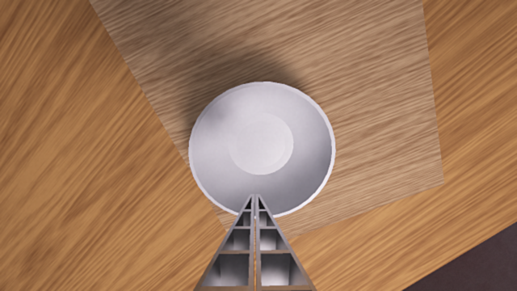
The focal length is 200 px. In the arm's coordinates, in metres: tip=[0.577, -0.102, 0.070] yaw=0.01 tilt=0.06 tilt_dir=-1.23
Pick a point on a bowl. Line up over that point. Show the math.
Bowl: at (262, 148)
Going straight down, the gripper lands at: (253, 161)
Gap right in the picture ≈ 0.009 m
Gap up in the picture ≈ 0.015 m
Picture right, in the arm's axes = (cos(yaw), sin(yaw)) = (cos(0.01), sin(0.01)) = (1.000, 0.010)
Picture up, in the arm's axes = (-sin(yaw), cos(yaw)) = (-0.010, 1.000)
Move = gap right × picture right + gap up × picture up = 0.009 × (1.000, 0.010) + 0.015 × (-0.010, 1.000) = (0.009, 0.015) m
New position = tip + move = (0.577, -0.102) + (0.009, 0.015) = (0.586, -0.087) m
Distance to move = √(0.009² + 0.015²) = 0.017 m
Already lined up (within 0.02 m)? 0.017 < 0.02, so yes
